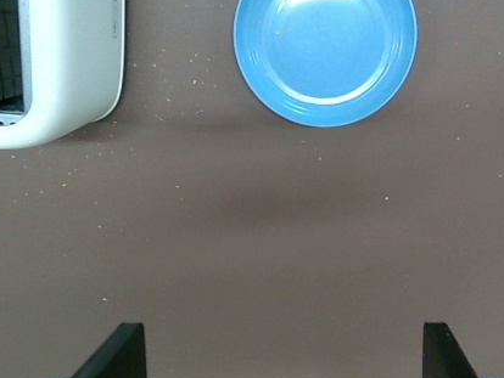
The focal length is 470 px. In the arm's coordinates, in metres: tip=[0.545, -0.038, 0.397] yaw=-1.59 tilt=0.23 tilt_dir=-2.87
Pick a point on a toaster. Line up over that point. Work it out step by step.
Toaster: at (56, 4)
Spot straight below the gripper: (282, 109)
Offset right in the image ≈ -0.168 m
Offset up in the image ≈ 0.116 m
Image right, in the arm's axes = (cos(yaw), sin(yaw)) = (cos(-1.59), sin(-1.59)) = (-0.019, -1.000)
Image up, in the arm's axes = (-sin(yaw), cos(yaw)) = (1.000, -0.019)
Move = offset right × image right + offset up × image up = -0.168 × (-0.019, -1.000) + 0.116 × (1.000, -0.019) = (0.119, 0.166) m
Target = tip + move = (0.545, -0.038) + (0.119, 0.166) = (0.664, 0.128) m
Length of the move = √(0.119² + 0.166²) = 0.204 m
Already lined up (within 0.02 m)? 0.204 ≥ 0.02, so no
